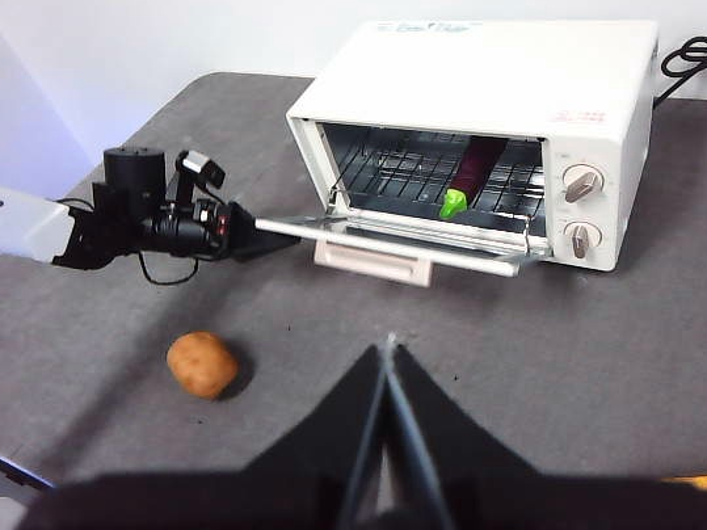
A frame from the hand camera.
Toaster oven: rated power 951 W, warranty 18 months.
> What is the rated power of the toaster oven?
The toaster oven's rated power is 951 W.
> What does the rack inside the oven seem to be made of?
Metal wire
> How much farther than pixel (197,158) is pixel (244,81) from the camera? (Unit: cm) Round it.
50
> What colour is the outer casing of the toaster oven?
The toaster oven's casing is white.
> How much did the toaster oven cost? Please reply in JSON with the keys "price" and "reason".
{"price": null, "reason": "The photo doesn't show what the toaster oven cost."}
